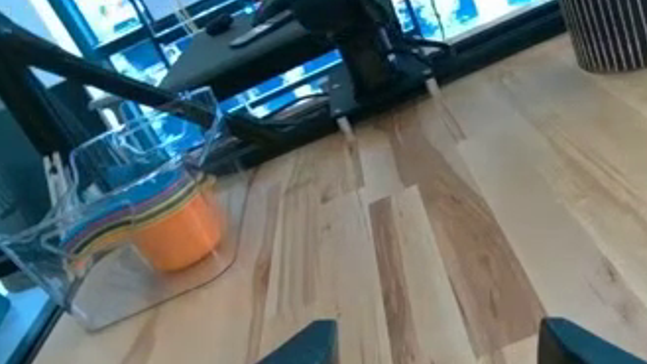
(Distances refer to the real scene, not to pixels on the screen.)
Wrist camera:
So how far is the spot at column 490, row 203 from the spot at column 20, row 93?
Answer: Around 0.54 m.
For this image, determine the depth of the spot at column 22, row 93.
Answer: Looks like 0.73 m.
From where this photo was taken, how far away is the spot at column 164, row 264?
Answer: I'd estimate 0.53 m.
